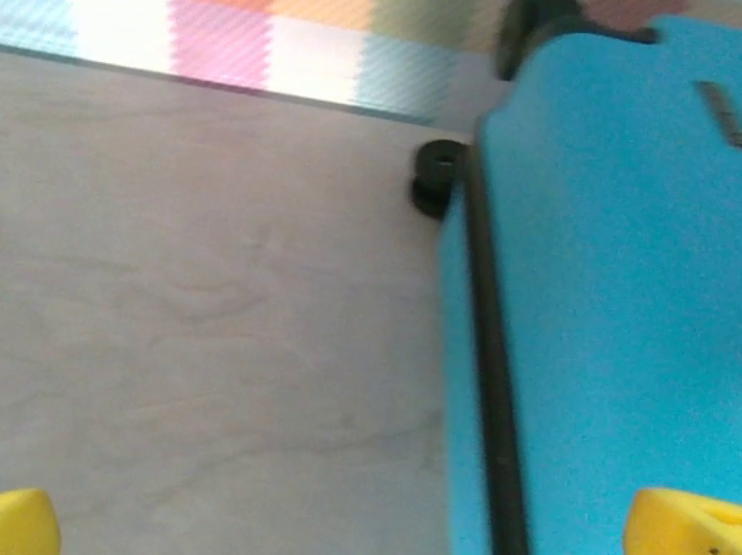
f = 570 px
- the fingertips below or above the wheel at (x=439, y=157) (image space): Below
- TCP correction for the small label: 20 centimeters right / 4 centimeters up
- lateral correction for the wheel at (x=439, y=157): Right
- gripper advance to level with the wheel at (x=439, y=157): 43 centimeters
